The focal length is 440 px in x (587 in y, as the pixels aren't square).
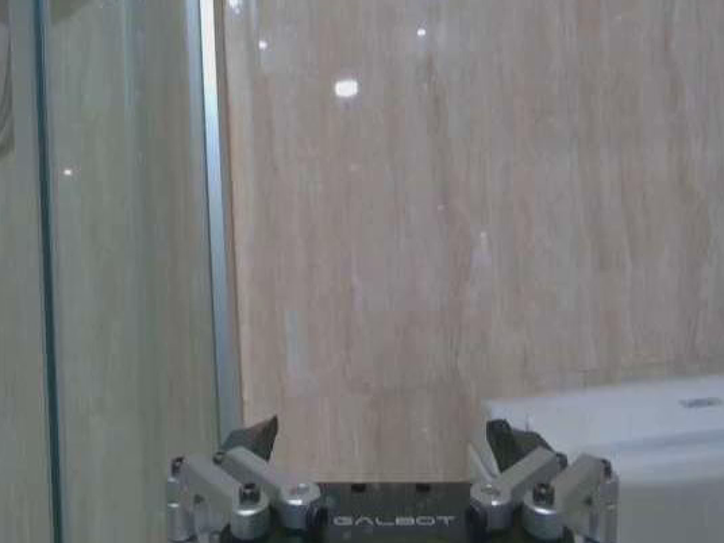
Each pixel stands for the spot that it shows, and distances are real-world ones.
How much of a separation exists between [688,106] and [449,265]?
40.8 cm

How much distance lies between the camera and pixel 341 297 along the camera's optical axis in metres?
0.612

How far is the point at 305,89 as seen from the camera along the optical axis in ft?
2.139

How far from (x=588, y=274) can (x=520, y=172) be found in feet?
0.486

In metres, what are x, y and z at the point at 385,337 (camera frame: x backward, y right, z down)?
(-0.604, 0.031, 0.070)

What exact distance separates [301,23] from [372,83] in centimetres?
12.7

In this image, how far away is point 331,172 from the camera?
0.636 meters

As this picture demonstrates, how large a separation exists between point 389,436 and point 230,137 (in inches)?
15.65

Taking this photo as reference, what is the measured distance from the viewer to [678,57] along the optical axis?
65.7cm

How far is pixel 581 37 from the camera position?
26.07 inches

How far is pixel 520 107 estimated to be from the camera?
0.648 meters

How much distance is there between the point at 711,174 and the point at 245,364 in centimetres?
70.8

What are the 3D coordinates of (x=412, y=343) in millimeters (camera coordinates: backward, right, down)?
(-611, 70, 78)

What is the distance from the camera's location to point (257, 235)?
0.625 m

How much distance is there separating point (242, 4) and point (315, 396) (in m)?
0.452

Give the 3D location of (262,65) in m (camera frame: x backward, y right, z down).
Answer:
(-0.656, -0.149, -0.229)

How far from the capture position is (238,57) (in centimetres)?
65.7

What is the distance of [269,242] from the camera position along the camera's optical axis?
0.624m
